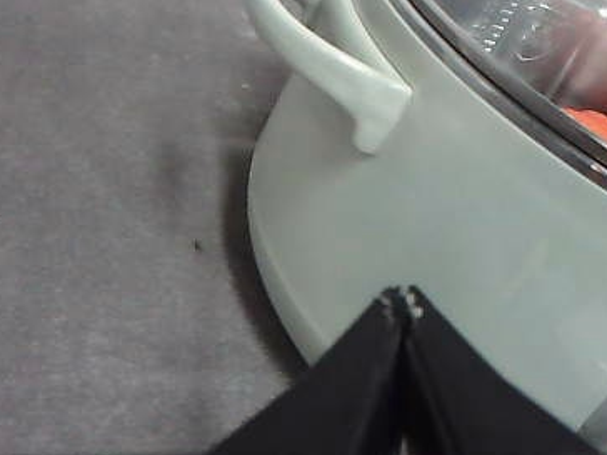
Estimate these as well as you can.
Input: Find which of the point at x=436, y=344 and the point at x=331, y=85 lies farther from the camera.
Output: The point at x=331, y=85.
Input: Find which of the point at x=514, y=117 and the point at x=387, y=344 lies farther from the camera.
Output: The point at x=514, y=117.
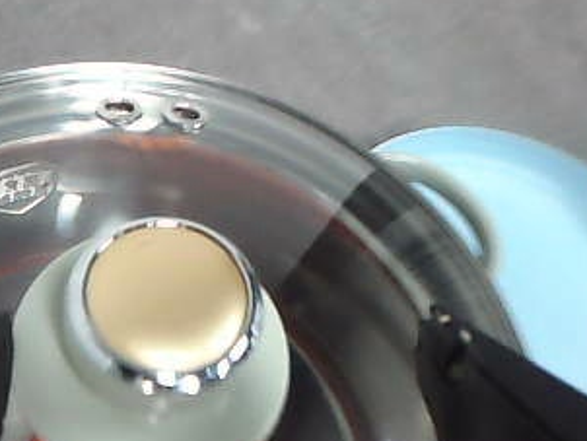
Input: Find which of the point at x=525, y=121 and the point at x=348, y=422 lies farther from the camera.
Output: The point at x=525, y=121.
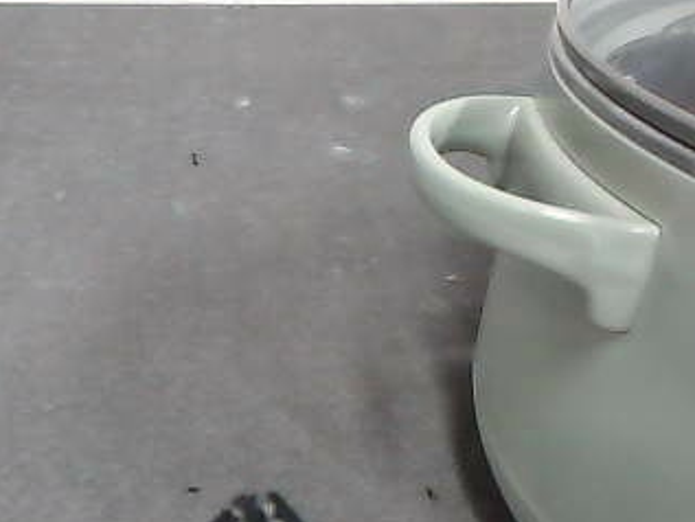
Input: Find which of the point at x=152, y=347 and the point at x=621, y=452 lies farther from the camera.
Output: The point at x=152, y=347.
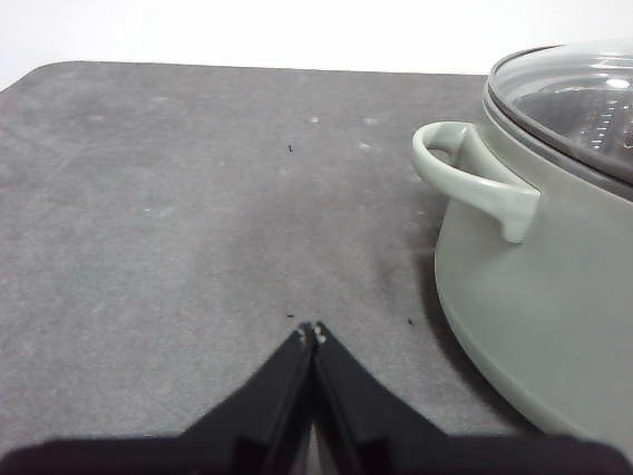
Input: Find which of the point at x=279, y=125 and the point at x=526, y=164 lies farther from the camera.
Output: The point at x=279, y=125.
